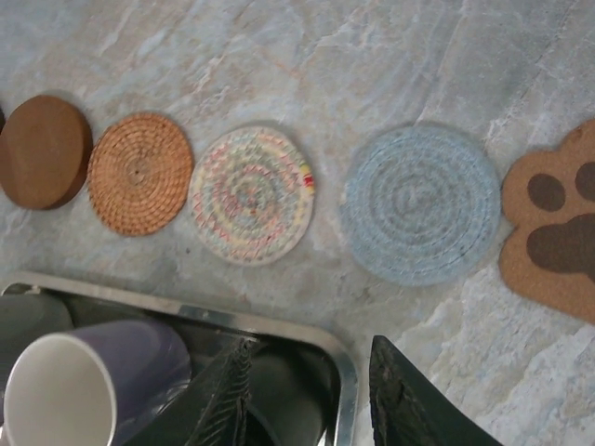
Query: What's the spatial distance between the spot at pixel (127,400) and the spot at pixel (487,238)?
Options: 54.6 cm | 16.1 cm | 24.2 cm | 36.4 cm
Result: 24.2 cm
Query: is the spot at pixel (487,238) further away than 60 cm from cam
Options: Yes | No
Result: No
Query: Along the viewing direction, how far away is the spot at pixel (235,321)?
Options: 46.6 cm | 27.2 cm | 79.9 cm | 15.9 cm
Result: 27.2 cm
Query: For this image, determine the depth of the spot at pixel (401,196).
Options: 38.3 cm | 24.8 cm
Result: 24.8 cm
